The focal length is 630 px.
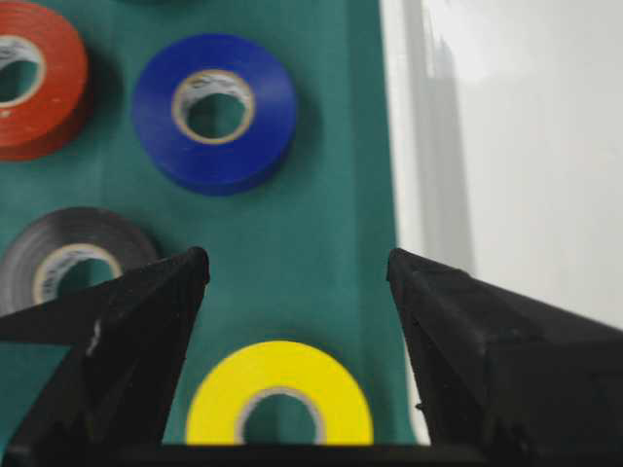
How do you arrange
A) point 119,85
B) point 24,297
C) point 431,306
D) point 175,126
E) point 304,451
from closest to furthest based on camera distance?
point 304,451, point 431,306, point 24,297, point 175,126, point 119,85

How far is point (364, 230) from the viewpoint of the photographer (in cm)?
29.4

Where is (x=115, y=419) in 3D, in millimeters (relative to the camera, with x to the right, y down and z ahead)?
(-36, 33, 119)

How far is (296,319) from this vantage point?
0.930 ft

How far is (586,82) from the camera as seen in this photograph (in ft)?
1.027

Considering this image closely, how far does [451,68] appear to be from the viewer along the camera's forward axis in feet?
1.028

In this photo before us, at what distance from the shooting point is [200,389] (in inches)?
10.20

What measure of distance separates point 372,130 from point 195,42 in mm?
93

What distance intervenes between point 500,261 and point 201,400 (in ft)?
0.482

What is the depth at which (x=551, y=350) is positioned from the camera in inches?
3.45

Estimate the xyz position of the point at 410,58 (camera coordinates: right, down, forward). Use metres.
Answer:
(0.044, -0.079, 0.271)

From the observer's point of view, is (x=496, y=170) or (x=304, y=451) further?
(x=496, y=170)

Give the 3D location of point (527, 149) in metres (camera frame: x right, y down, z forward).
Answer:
(0.105, -0.045, 0.303)

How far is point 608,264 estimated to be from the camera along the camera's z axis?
291 millimetres

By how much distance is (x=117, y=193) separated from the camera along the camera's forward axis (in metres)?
0.296

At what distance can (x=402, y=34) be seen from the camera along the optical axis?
270 millimetres

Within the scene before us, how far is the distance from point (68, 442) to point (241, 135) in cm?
21.5

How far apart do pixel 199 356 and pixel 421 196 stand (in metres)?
0.119

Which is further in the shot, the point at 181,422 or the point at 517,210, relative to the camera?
the point at 517,210

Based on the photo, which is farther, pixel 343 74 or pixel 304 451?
pixel 343 74

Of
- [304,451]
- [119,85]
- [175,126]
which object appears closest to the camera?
[304,451]

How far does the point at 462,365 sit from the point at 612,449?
0.028 metres
